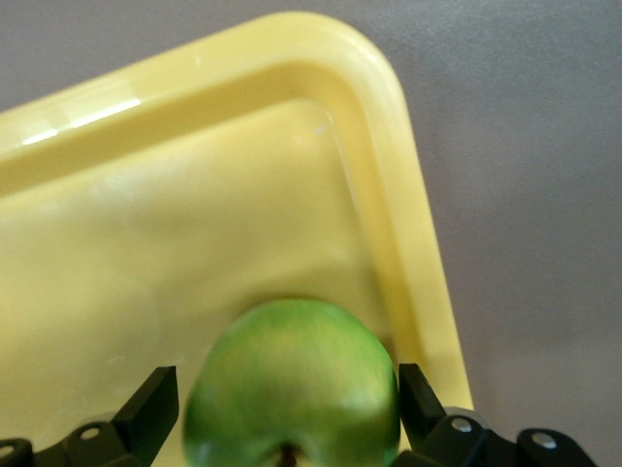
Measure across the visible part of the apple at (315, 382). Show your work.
Actual size ≈ 7.0 cm
Endpoints: (195, 382), (397, 382)
Apparent size = 397 − 195 = 202 px
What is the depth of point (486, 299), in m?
0.172
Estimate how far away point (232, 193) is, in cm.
15.6
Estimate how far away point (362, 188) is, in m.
0.148
